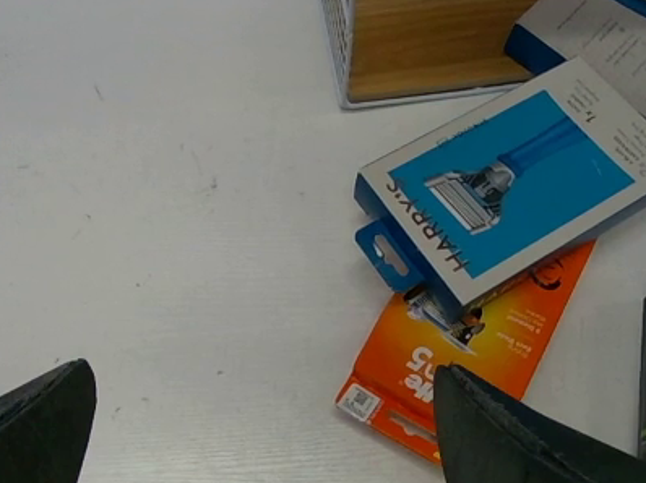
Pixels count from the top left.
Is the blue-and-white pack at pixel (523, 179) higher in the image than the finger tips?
yes
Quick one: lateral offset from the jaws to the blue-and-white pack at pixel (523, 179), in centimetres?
right by 15.3 centimetres
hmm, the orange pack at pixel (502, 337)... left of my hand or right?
right
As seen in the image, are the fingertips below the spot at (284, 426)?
no
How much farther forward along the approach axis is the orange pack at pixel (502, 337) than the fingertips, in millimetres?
around 159 millimetres
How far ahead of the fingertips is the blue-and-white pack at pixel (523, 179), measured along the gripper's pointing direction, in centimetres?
around 24.0 centimetres
